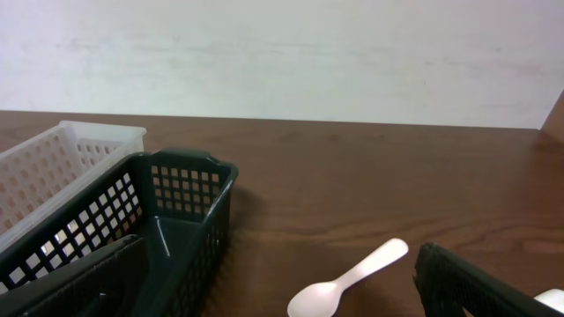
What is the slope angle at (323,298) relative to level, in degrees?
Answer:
6°
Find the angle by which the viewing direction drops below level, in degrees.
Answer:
31°
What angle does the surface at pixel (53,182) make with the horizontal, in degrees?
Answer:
90°
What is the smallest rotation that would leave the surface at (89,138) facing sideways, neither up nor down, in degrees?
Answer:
6°
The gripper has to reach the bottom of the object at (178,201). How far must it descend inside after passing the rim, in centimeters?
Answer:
8.6 centimeters
